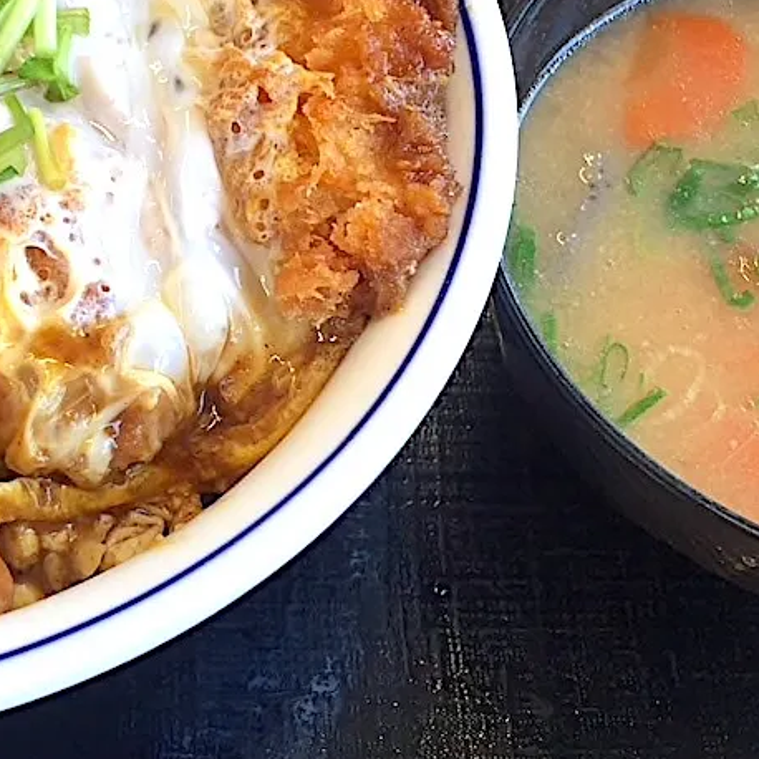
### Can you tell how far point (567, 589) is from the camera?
33.6 cm.

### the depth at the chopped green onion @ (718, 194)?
36.2 cm.

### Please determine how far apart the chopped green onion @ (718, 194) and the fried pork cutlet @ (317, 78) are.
8.2 cm.

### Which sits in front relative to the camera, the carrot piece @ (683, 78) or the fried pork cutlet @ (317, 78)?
The fried pork cutlet.

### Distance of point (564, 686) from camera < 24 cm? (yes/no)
No.

